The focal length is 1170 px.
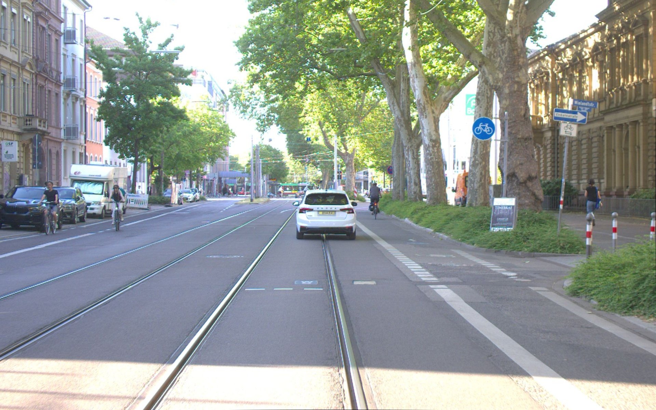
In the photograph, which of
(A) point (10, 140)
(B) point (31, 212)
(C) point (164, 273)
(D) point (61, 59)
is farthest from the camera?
(D) point (61, 59)

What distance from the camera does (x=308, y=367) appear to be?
32.3 feet

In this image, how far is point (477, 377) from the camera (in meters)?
9.49

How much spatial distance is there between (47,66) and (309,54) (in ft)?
51.9

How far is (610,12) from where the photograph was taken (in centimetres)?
5992

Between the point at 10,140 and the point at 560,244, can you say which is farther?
the point at 10,140

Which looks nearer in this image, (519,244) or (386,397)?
(386,397)

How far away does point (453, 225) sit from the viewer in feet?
124

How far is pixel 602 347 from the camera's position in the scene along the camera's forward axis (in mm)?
11680

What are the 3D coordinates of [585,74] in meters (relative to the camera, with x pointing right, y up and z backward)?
(15.64, 7.53, -70.48)

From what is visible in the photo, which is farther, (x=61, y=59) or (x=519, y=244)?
(x=61, y=59)

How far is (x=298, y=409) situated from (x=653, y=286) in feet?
25.7

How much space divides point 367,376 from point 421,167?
167ft

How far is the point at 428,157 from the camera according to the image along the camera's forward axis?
6028 cm

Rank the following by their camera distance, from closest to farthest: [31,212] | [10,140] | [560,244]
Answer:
1. [560,244]
2. [31,212]
3. [10,140]

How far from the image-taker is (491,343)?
11.5 meters

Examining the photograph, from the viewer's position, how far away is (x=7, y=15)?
2460 inches

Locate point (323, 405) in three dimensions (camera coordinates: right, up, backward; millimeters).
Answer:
(-15, -1396, -8059)

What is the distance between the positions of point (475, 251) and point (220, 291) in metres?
12.1

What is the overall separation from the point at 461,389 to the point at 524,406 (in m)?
0.74

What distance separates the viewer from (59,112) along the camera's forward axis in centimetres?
7766

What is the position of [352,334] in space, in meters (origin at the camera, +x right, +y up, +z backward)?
(0.27, -1.38, -12.18)

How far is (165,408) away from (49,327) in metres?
4.49
